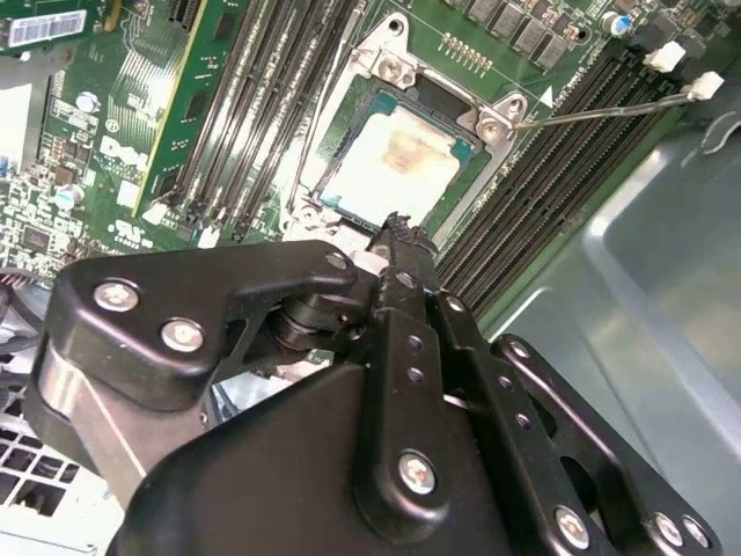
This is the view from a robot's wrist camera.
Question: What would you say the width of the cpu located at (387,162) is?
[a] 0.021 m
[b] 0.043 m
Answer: b

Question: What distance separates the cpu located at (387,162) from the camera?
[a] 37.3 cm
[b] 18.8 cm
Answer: b

